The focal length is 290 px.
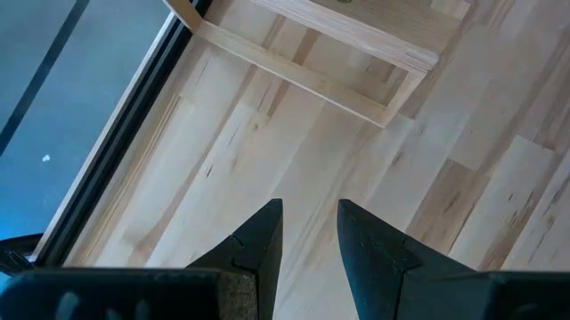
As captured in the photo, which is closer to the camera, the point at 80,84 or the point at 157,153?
the point at 157,153

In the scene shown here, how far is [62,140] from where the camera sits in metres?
1.365

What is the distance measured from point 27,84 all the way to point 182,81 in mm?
1634

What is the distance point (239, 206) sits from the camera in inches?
12.50

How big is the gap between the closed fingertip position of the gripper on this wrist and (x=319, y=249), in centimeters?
20.3

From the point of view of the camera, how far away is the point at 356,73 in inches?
12.19

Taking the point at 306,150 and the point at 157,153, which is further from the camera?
the point at 157,153

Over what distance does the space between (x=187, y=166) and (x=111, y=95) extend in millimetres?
1275

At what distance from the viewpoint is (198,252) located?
12.63 inches

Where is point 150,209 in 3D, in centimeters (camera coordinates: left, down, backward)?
(16.0, 5.5, -33.6)

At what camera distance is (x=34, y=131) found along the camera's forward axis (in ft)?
4.587

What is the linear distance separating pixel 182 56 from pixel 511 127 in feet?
1.196

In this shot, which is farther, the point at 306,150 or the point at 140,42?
the point at 140,42

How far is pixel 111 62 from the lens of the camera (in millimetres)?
1362

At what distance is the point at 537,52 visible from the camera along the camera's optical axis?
281mm

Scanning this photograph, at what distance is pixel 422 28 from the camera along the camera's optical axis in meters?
0.137

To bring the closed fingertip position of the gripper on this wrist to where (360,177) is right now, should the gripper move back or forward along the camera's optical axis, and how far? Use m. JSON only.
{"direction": "forward", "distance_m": 0.188}

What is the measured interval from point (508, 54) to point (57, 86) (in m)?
1.771

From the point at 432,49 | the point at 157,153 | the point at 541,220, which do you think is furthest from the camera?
the point at 157,153

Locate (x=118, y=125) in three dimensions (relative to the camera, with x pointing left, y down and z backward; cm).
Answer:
(19.9, -4.3, -33.7)

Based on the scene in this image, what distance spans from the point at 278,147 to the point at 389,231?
0.244 meters

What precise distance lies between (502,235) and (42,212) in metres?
1.748

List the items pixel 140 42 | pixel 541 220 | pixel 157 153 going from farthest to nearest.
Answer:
pixel 140 42 > pixel 157 153 > pixel 541 220

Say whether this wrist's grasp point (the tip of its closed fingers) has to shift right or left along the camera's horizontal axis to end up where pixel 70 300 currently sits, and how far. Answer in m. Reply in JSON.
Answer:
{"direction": "left", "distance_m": 0.037}

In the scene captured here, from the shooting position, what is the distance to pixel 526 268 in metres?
0.263

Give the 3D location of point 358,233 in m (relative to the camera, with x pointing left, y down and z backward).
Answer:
(-0.020, 0.020, -0.082)

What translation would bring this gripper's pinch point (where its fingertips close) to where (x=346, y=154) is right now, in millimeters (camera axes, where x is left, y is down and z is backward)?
(-53, -27, -193)
